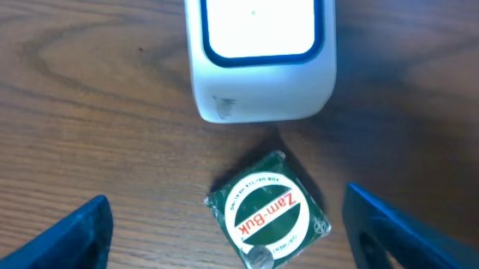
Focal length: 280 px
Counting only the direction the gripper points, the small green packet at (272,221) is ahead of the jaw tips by 6.5 centimetres.
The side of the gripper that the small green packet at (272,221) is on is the right.
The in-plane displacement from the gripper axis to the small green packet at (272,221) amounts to 3.4 centimetres right and 6.9 centimetres down.
